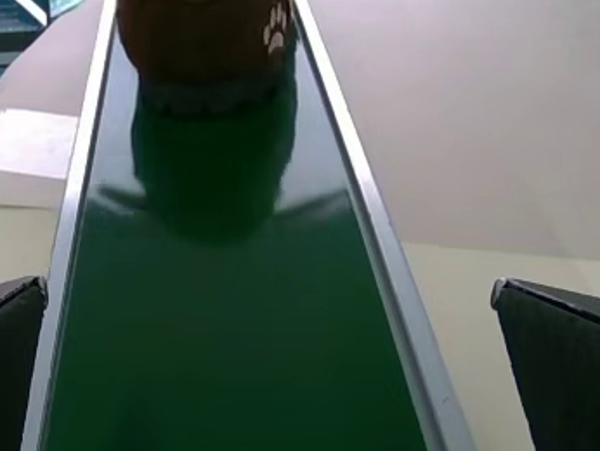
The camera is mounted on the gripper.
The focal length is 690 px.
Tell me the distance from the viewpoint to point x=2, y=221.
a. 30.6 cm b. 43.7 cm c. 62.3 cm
a. 30.6 cm
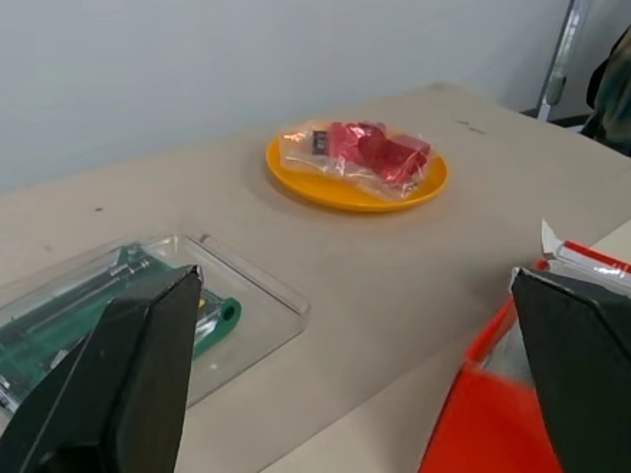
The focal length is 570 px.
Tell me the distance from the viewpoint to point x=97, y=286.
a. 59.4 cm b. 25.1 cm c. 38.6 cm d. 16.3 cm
c. 38.6 cm
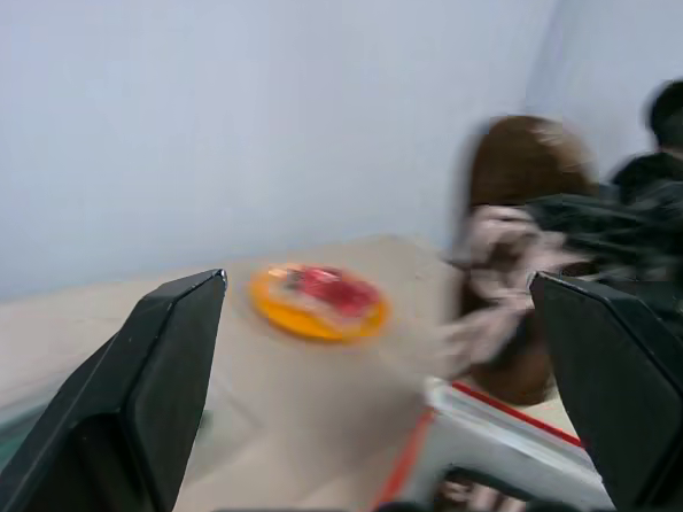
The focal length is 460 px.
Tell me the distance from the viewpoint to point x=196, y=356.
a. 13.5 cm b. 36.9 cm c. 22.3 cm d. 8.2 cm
d. 8.2 cm
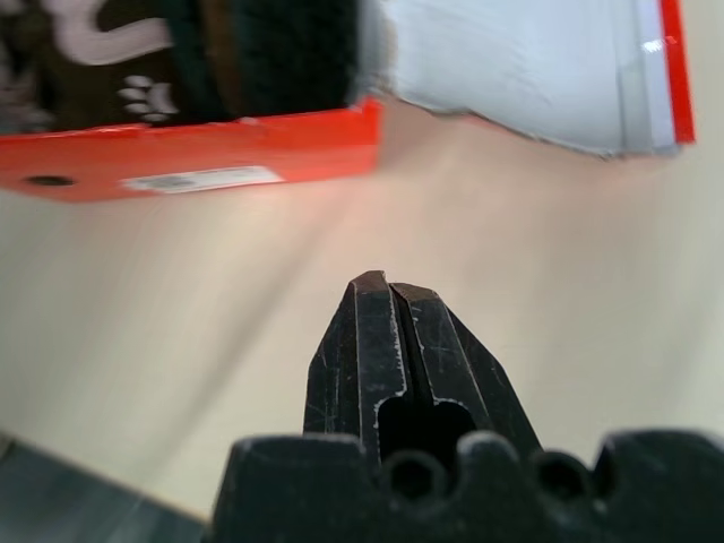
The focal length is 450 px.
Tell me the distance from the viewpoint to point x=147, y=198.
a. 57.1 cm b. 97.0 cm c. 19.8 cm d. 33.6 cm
c. 19.8 cm
